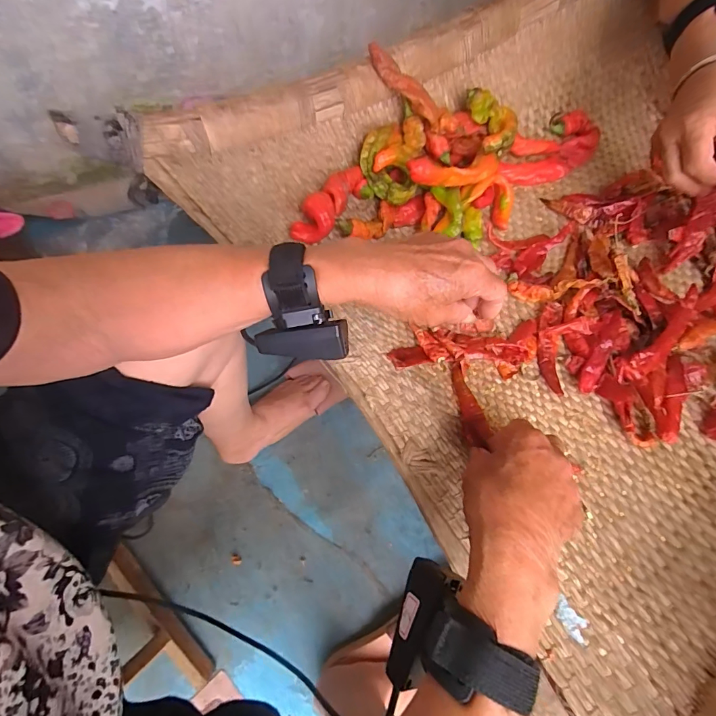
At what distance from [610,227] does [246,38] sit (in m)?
0.703

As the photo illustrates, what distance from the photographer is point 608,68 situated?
53.4cm

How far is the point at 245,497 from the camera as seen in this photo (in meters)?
0.688

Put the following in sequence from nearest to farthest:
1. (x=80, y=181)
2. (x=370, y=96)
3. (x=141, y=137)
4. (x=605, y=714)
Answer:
(x=605, y=714) → (x=141, y=137) → (x=370, y=96) → (x=80, y=181)

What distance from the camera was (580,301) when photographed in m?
0.395

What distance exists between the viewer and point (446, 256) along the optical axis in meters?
0.295

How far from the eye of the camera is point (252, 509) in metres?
0.683

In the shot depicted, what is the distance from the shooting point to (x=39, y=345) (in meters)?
0.233

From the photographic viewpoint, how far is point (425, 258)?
289mm

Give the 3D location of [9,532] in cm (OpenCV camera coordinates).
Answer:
(-20.3, 10.2, 23.7)

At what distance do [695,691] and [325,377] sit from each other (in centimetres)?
57.2

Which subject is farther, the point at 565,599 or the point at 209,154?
the point at 209,154

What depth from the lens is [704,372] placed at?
376 mm

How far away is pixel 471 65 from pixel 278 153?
0.241 m

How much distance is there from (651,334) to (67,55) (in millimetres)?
860

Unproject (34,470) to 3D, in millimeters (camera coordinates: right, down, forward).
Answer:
(-248, 87, 312)

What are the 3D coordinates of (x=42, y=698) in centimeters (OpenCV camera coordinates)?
(-18.2, 19.6, 23.5)

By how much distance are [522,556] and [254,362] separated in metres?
0.617

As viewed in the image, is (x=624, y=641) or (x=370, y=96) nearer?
(x=624, y=641)

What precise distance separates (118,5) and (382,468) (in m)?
0.822

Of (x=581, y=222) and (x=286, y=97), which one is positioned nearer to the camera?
(x=286, y=97)

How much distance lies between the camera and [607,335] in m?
0.389

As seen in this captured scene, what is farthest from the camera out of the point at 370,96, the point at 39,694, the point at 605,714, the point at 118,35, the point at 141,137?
the point at 118,35
